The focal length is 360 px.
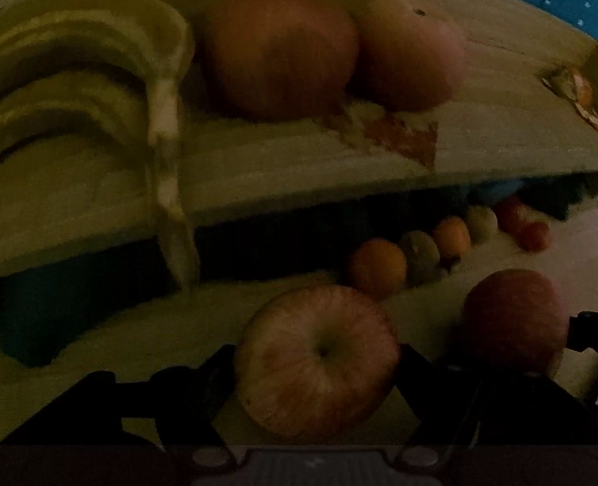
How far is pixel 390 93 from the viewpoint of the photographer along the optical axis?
0.541 ft

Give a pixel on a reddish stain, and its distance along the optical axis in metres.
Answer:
(390,133), 0.167 metres

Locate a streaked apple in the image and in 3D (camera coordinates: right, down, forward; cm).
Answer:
(318, 359), at (0.7, 4.2, 12.5)

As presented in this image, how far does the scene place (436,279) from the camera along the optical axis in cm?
20.4

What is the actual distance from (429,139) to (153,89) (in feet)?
0.437

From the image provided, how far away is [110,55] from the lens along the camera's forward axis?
11.1cm

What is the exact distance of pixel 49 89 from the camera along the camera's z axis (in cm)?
11.8

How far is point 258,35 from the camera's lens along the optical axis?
0.392 ft

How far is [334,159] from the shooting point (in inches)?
6.02

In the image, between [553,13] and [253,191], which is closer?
[253,191]

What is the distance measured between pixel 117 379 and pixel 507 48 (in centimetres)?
35.1

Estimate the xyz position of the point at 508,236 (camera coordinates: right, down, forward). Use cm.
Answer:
(15.5, -0.7, 23.3)

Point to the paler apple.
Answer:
[412,54]

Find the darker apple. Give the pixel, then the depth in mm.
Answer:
(282, 49), 124 mm

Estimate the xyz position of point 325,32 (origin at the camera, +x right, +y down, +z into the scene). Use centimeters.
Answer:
(1.0, -8.6, 12.7)

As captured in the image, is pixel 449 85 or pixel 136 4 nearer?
pixel 136 4

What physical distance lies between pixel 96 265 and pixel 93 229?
1.9cm

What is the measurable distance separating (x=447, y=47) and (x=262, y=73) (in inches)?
3.56

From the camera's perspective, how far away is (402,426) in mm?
157

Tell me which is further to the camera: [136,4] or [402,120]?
[402,120]

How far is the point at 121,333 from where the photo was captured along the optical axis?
0.541ft
